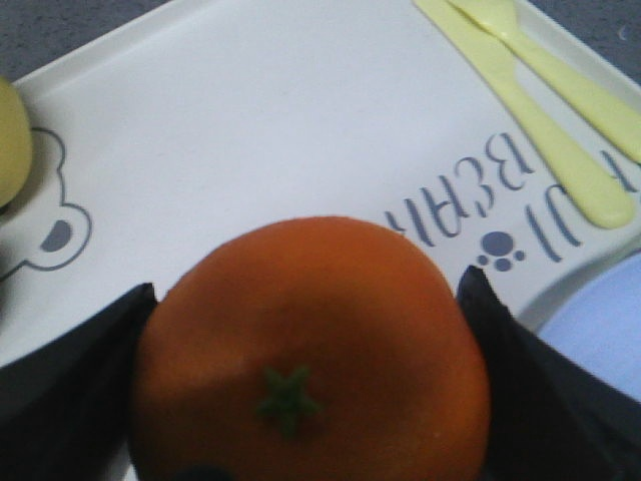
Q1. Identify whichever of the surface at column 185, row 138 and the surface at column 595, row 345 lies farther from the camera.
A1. The surface at column 185, row 138

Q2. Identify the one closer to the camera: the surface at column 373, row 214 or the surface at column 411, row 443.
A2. The surface at column 411, row 443

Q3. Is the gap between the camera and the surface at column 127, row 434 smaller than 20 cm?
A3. Yes

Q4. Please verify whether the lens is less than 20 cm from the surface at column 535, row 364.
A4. Yes

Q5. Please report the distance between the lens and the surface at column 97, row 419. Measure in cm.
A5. 8.2 cm

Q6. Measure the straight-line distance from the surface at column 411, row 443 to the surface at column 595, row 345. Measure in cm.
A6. 15.6 cm

